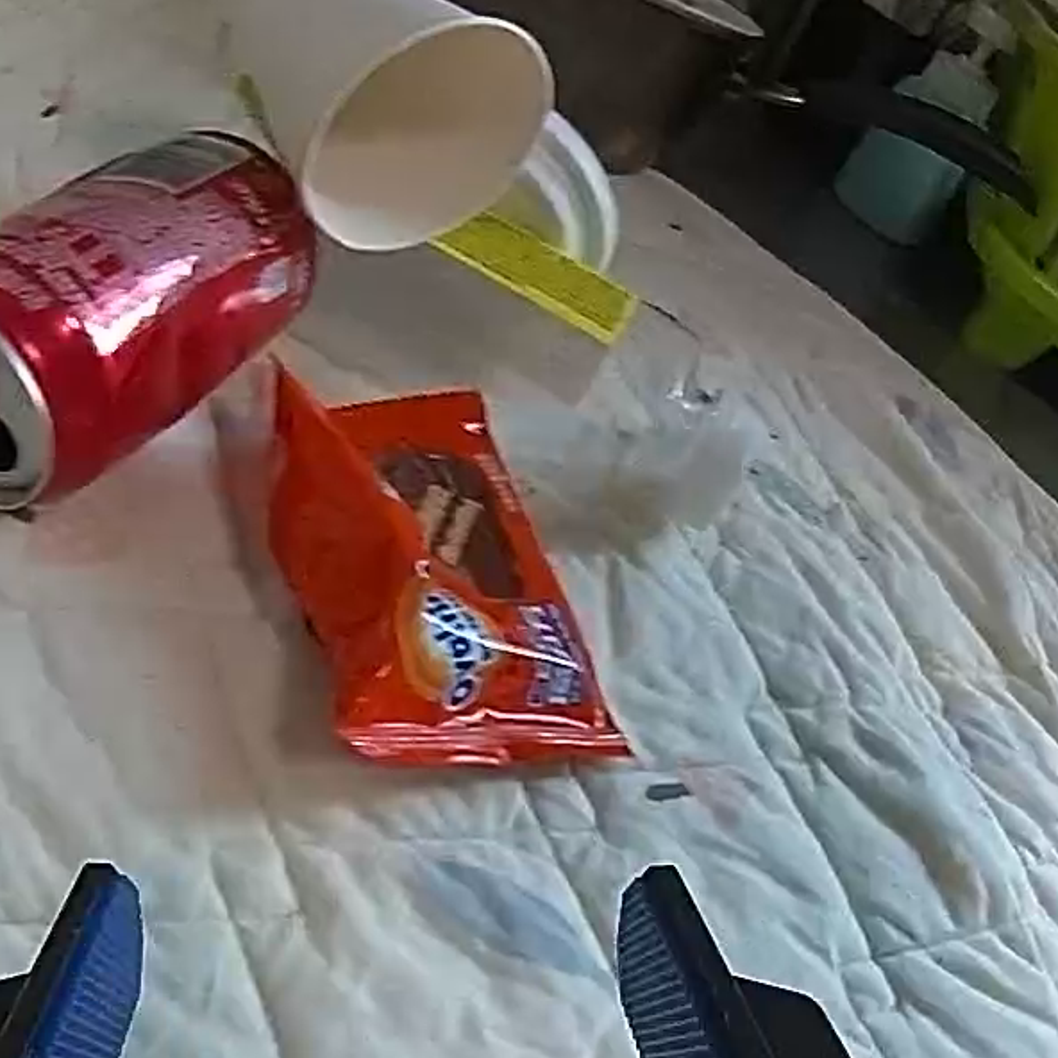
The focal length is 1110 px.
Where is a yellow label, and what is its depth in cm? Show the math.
Location: (483, 243)
Endpoints: (461, 225), (626, 326)
Size in pixels = √((626 − 461)² + (326 − 225)²) = 193 px
True size ≈ 5.6 cm
Depth = focal length × true size ÷ size in pixels = 1110 × 5.6 ÷ 193 = 32.2 cm
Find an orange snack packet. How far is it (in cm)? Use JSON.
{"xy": [404, 542], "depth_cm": 24.3}
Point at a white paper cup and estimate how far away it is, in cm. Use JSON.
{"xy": [404, 106], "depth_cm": 26.5}
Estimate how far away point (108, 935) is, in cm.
11.0
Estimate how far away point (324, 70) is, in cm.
24.5
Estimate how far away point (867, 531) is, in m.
0.374
